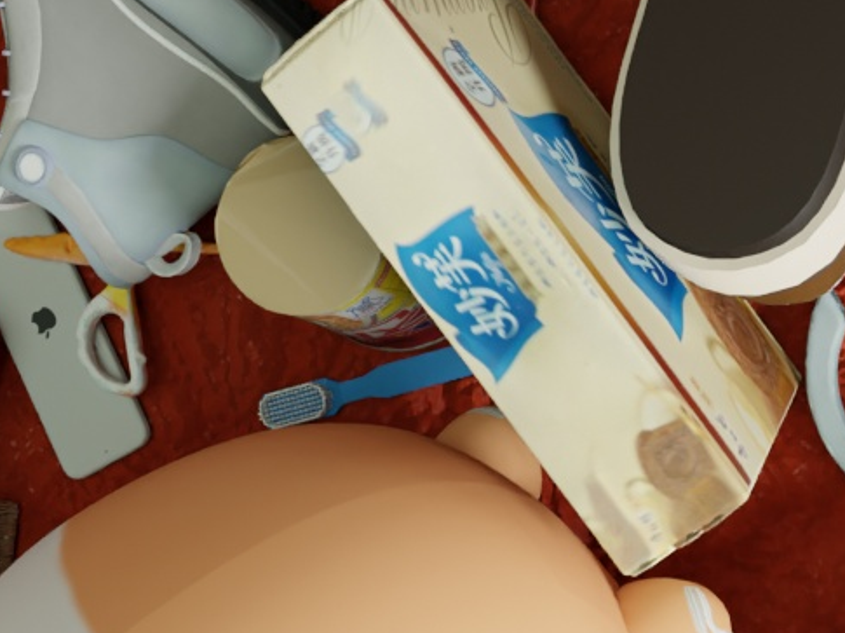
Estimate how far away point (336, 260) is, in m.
0.590
